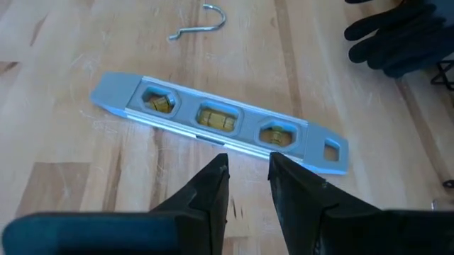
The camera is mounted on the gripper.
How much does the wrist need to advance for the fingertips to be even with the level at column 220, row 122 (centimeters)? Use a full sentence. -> The approach depth from the fingertips to the level at column 220, row 122 is about 9.1 cm.
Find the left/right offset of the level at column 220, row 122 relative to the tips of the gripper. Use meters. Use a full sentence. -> The horizontal offset in the image from the tool tip to the level at column 220, row 122 is 0.015 m to the left.
